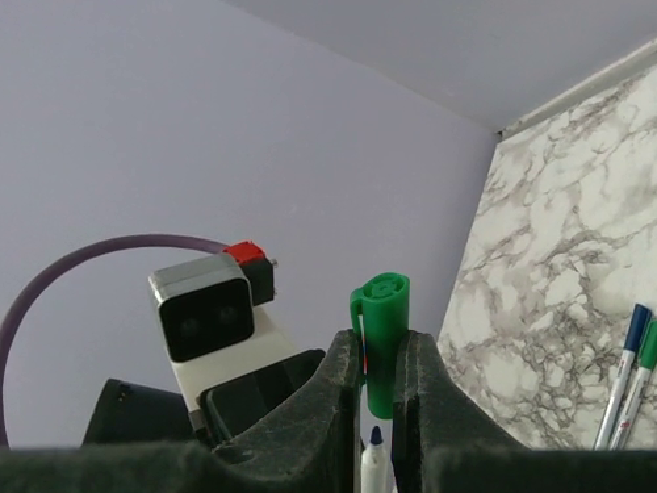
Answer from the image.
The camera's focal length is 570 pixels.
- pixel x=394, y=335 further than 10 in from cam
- no
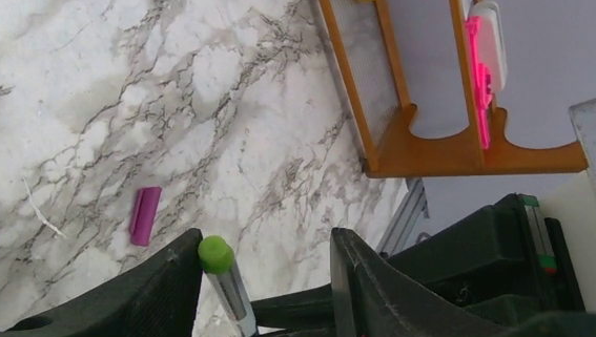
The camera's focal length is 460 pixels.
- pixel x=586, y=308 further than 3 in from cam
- yes
